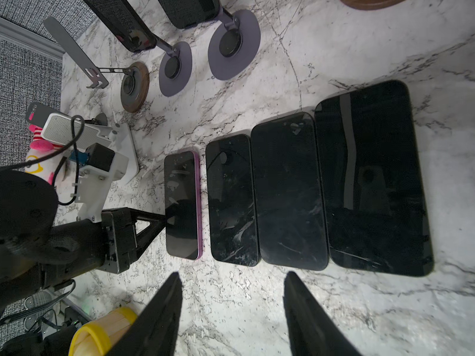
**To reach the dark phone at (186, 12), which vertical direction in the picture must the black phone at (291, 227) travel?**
up

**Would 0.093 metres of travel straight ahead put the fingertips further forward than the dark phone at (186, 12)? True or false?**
False.

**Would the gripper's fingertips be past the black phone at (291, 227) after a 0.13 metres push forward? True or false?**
True.

